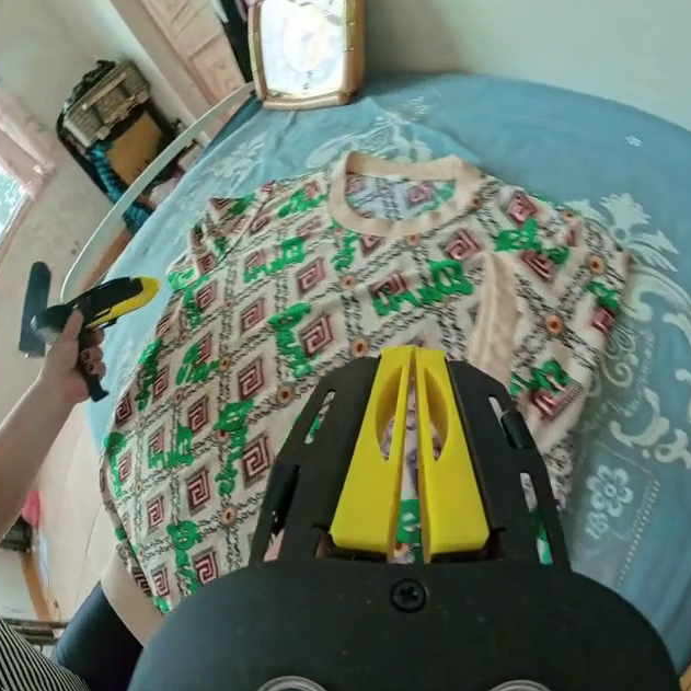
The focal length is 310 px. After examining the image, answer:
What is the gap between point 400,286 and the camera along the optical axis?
272 millimetres

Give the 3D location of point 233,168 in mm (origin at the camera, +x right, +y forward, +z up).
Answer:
(-237, 554, 350)

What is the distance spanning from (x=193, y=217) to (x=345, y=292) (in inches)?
16.59

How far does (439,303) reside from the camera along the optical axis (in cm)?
25.1

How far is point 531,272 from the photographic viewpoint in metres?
0.222

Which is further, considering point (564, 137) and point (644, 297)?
point (564, 137)

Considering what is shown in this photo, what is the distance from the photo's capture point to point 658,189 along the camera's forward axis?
0.192 meters

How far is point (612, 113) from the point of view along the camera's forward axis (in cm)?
25.2

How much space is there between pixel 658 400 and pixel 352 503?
0.787ft

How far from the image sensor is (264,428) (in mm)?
279

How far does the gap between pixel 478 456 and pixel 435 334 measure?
18.0 centimetres

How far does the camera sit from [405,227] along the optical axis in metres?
0.300

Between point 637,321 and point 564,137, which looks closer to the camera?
point 637,321

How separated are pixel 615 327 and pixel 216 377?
1.284 feet

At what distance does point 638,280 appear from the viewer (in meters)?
0.181

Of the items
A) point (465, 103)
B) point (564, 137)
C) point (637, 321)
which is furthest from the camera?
point (465, 103)

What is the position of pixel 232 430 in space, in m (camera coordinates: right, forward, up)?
(-0.115, 0.295, -0.082)

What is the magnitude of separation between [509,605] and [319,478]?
50 millimetres

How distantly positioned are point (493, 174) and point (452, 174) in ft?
0.149

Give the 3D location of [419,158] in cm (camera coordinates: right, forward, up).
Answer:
(8.3, 34.1, 23.6)

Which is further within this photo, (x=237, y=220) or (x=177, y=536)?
(x=237, y=220)

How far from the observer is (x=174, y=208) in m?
0.604

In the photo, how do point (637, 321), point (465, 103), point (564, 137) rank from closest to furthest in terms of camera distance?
point (637, 321)
point (564, 137)
point (465, 103)
